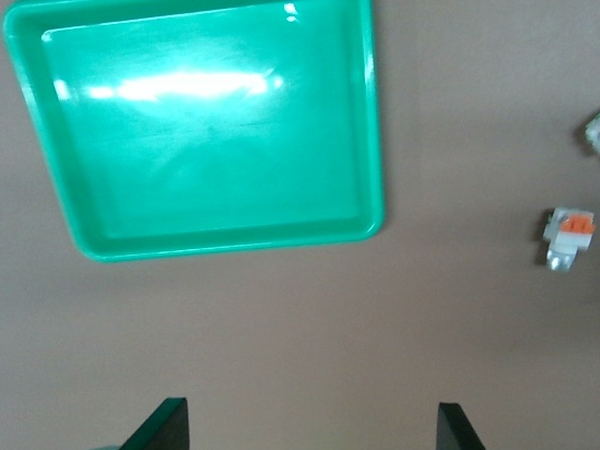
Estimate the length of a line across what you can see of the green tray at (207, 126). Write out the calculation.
Real size ≈ 33.4 cm
Opposite edges: (38, 132), (376, 112)
Size in the image = √((376 - 38)² + (132 - 112)²) = 339 px
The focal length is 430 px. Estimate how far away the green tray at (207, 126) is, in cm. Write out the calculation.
Depth = focal length × real size / size in the image = 430 × 33.4 / 339 = 42.4 cm
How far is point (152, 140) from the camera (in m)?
0.44
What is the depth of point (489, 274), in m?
0.49
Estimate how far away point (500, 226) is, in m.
0.47
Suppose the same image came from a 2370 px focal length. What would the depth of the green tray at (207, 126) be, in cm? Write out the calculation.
Depth = focal length × real size / size in the image = 2370 × 33.4 / 339 = 233.5 cm
